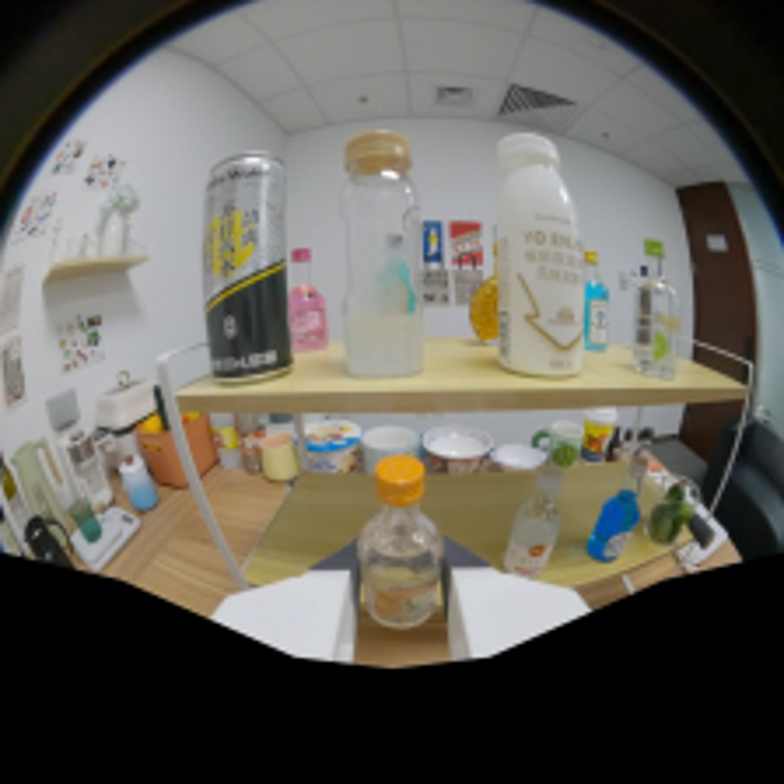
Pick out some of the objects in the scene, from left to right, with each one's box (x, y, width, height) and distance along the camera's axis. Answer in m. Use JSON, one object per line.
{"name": "orange box", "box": [136, 416, 81, 70], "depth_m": 0.532}
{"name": "black and silver can", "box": [203, 150, 91, 232], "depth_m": 0.129}
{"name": "white bottle", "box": [210, 413, 32, 56], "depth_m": 0.643}
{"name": "clear glass bottle", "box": [238, 413, 28, 59], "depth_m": 0.634}
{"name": "yellow cup", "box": [259, 434, 42, 49], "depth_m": 0.611}
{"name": "pink bottle", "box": [287, 248, 42, 106], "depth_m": 0.257}
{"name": "clear bottle with tan cap", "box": [343, 130, 81, 248], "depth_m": 0.147}
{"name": "white bowl", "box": [424, 424, 70, 52], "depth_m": 0.626}
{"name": "white bowl", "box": [490, 444, 56, 28], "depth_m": 0.629}
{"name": "white bottle", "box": [497, 133, 87, 245], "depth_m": 0.129}
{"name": "clear glass bottle", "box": [504, 466, 60, 112], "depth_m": 0.184}
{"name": "yellow cup", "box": [581, 410, 35, 52], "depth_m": 0.573}
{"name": "clear glass bottle", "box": [584, 252, 25, 102], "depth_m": 0.223}
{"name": "blue bottle", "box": [588, 455, 60, 109], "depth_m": 0.186}

